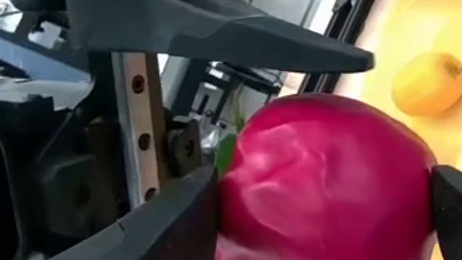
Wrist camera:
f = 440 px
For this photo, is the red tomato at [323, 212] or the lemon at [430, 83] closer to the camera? The red tomato
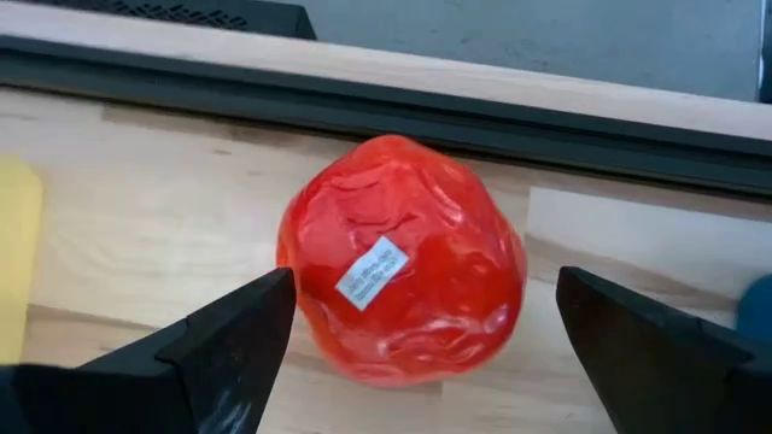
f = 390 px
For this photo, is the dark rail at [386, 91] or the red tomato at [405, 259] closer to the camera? The red tomato
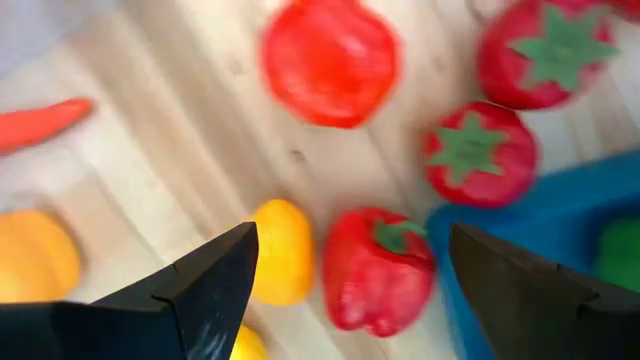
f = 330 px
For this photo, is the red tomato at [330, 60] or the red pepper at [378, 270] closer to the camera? The red tomato
